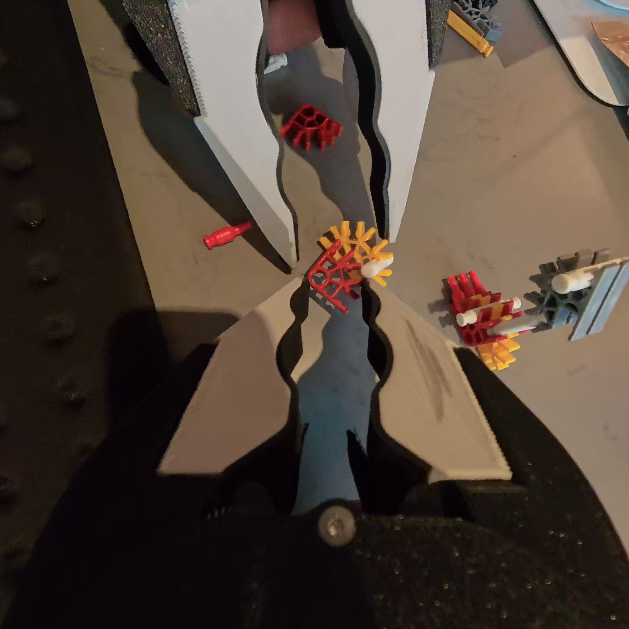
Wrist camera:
Point (336, 384) and point (510, 96): which is further from the camera? Point (510, 96).
How far off is point (336, 384) from point (276, 163), in inches? Roughly is fine. 4 in.
How far is point (286, 489) from me, looking through this camera, in inches? Roughly is fine. 5 in.
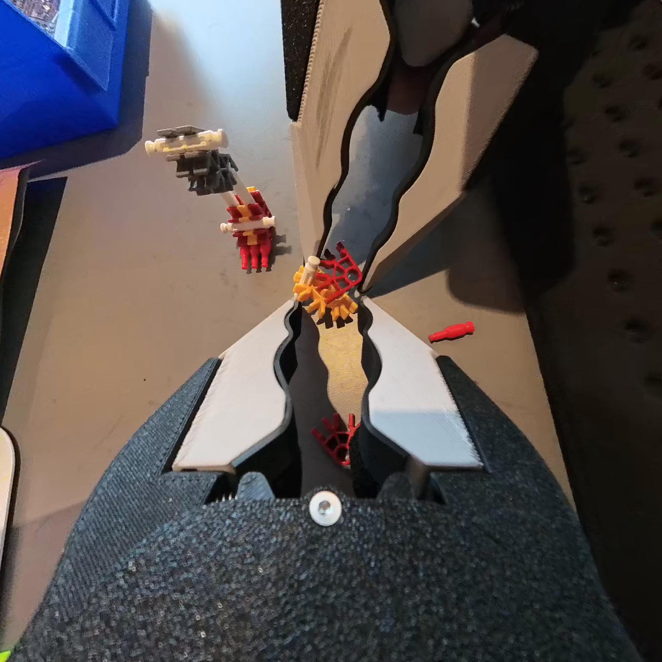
Point (130, 483) and point (92, 234): which is further from the camera? Point (92, 234).
How far off is point (410, 110) from point (92, 234), in inches? Roughly is fine. 9 in.
How far is point (637, 69) from me, looking through this camera, in inches? Roughly is fine. 5 in.
